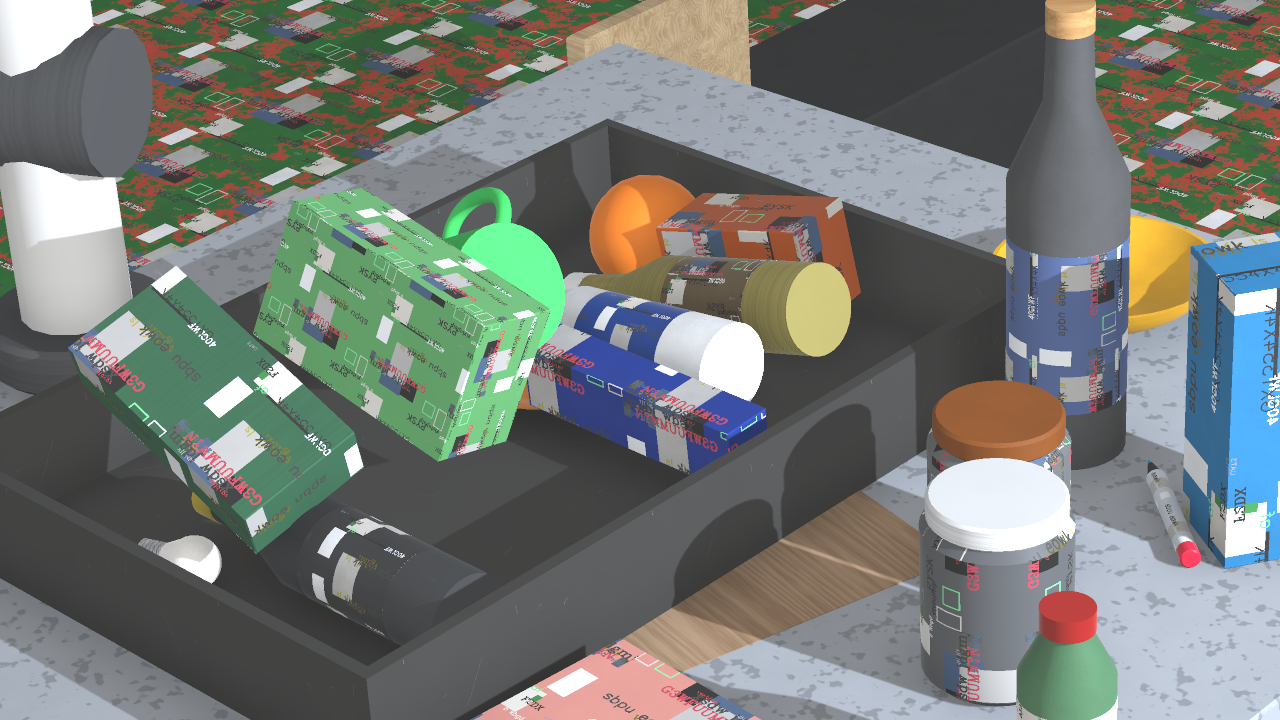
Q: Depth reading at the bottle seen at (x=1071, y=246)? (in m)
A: Approx. 1.98 m
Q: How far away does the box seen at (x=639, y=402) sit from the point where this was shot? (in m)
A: Approx. 2.03 m
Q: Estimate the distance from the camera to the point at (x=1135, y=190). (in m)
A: Approx. 4.38 m
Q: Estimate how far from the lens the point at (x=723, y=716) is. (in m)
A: Approx. 1.79 m
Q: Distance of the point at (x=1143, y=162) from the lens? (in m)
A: Approx. 4.45 m
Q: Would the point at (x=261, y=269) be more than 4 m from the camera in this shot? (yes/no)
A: No
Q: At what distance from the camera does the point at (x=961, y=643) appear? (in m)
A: Approx. 1.81 m
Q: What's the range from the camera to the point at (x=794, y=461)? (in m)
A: Approx. 1.98 m
